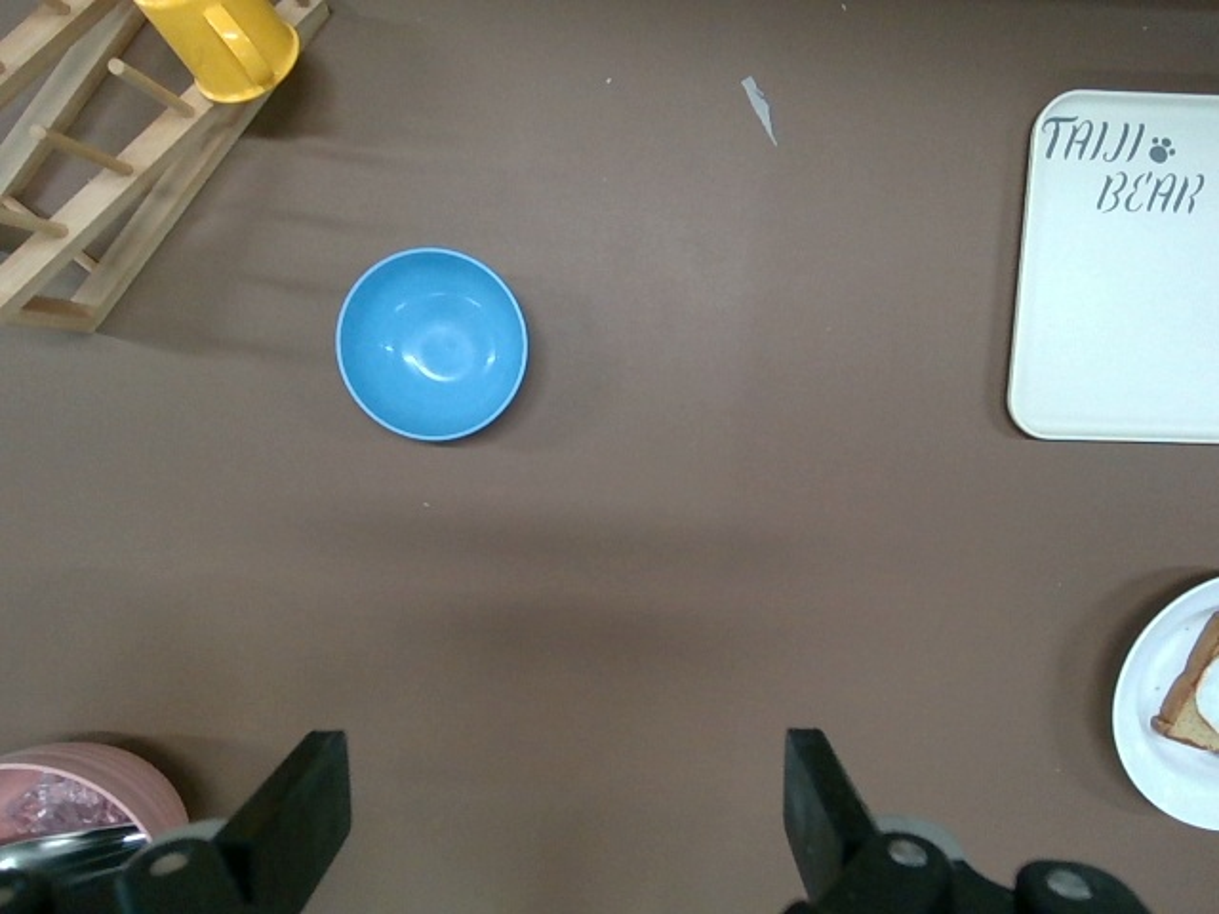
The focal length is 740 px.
Input: If only the left half of the picture were kept, would the plate at 1115,351 be cropped out?
Output: yes
Input: For a grab at the centre of this view, which way should the robot correct to get the plate at 1115,351, right or left?
Output: right
Input: Cropping away the half of the image without the slice at 1187,718, which half would be kept, left or right?
Output: right
